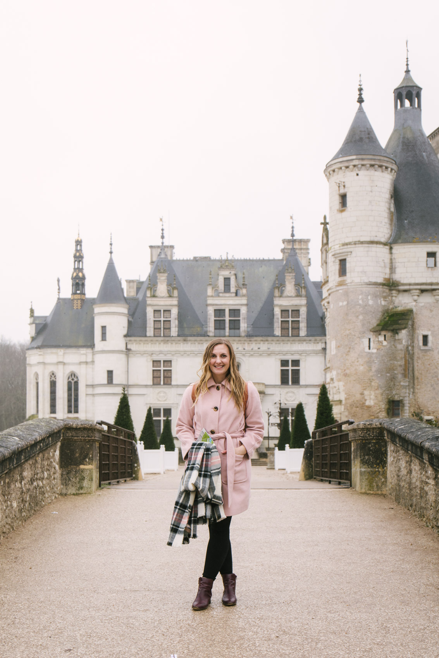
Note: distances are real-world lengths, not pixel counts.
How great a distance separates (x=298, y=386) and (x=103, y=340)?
1184 cm

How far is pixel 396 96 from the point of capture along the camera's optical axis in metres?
36.3

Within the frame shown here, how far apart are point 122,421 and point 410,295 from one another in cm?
1352

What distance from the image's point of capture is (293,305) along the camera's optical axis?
4541 centimetres

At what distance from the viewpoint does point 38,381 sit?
45750 millimetres

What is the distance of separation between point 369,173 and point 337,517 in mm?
25995

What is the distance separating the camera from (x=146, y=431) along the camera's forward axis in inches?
1362

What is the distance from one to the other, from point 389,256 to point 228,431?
2908cm

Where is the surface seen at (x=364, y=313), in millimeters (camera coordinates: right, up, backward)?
(6180, 671, -32250)

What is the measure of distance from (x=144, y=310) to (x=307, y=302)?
10.1 m

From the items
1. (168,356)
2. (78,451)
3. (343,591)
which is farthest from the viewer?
(168,356)

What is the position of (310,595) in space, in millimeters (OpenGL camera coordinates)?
(608, -1780, -5039)

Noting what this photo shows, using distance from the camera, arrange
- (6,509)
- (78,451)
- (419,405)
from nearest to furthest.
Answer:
1. (6,509)
2. (78,451)
3. (419,405)

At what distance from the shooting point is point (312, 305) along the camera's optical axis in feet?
152

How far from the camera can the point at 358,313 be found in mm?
32281

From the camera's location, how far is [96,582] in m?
5.42

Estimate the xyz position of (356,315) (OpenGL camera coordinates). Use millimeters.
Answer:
(5866, 588, -32250)

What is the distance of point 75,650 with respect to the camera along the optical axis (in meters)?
3.96

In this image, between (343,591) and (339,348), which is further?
(339,348)

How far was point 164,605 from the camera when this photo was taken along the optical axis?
15.7 feet

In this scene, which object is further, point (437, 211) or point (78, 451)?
point (437, 211)

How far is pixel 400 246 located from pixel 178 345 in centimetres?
1659
